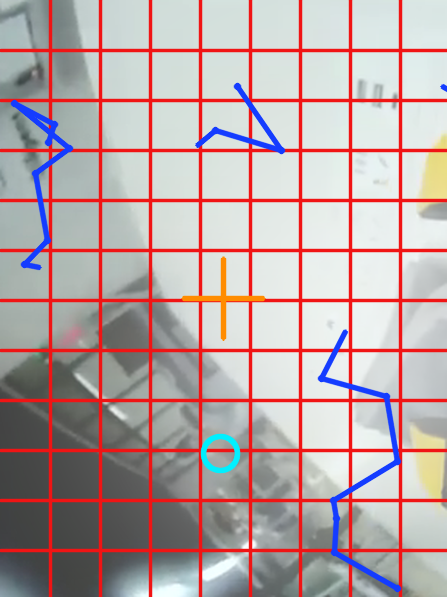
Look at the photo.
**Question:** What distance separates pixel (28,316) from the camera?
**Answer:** about 225.0 centimetres

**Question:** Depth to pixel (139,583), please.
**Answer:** about 281.5 centimetres

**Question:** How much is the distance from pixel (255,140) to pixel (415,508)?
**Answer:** about 50.4 centimetres

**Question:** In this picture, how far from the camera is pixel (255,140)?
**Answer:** about 23.5 centimetres

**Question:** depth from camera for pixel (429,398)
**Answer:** about 16.5 centimetres

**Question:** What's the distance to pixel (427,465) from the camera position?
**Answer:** about 7.8 centimetres

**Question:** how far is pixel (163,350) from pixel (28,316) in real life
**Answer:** about 115.1 centimetres

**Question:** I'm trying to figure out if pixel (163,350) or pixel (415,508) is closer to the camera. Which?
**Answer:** pixel (415,508)

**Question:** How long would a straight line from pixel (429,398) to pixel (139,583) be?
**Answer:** about 455.7 centimetres

